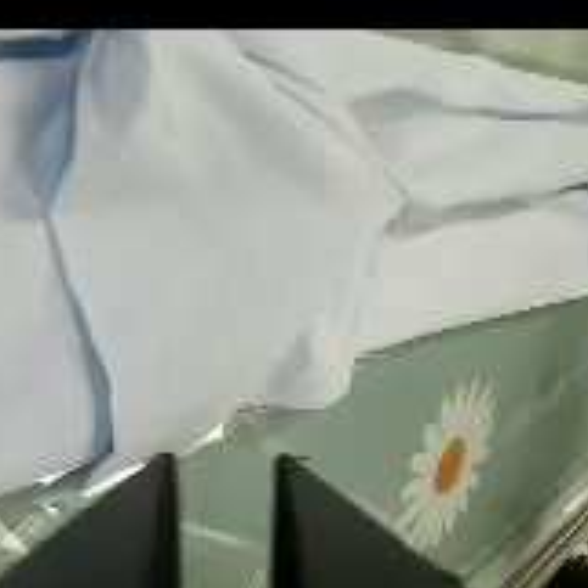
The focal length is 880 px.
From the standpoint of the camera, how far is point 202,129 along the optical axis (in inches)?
12.23

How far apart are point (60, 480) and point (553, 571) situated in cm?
62.5

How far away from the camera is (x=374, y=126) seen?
39.5 centimetres

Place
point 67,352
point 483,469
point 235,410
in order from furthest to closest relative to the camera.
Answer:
point 483,469, point 235,410, point 67,352

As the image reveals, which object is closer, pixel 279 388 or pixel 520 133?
pixel 279 388

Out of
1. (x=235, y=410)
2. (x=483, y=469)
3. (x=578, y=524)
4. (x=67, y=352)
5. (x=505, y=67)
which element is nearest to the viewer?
(x=67, y=352)

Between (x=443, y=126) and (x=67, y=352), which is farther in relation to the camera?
(x=443, y=126)

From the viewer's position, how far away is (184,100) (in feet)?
0.986

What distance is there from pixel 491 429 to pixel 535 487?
0.138 meters

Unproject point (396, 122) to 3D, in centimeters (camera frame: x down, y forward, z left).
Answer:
(-7.8, 40.8, -4.6)

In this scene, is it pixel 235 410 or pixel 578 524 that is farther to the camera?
pixel 578 524

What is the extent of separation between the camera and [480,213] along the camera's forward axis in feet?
1.649

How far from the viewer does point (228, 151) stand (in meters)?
0.324

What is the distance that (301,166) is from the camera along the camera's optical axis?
14.20 inches

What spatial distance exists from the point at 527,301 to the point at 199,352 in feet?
1.034

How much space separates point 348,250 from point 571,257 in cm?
28.7

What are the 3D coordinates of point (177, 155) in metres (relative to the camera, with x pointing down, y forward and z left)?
(-0.048, 0.304, 0.040)

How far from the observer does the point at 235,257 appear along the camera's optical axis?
0.342 m

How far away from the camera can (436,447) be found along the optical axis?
21.45 inches

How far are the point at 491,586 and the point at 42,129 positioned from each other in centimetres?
56.8

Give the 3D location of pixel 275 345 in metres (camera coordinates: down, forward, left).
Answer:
(0.022, 0.378, 0.008)

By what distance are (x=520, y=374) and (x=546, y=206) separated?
12.1cm

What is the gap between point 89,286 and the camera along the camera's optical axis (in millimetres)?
287
